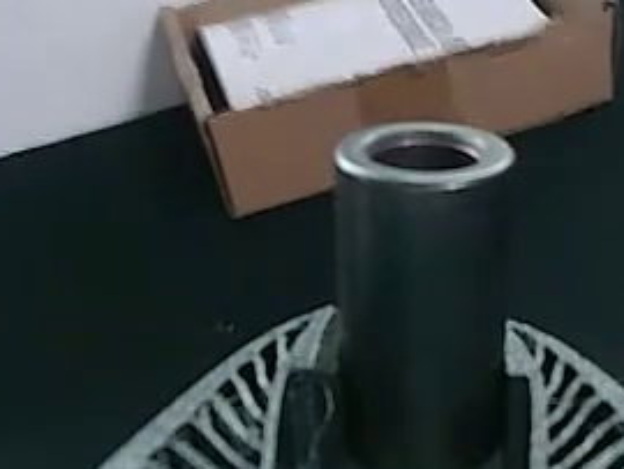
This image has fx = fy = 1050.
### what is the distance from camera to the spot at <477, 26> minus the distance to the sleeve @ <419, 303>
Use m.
0.344 metres.

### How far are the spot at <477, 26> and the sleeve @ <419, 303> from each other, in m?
0.364 metres.

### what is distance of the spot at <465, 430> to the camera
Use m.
0.123 metres.

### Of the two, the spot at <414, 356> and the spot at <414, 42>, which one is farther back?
The spot at <414, 42>.

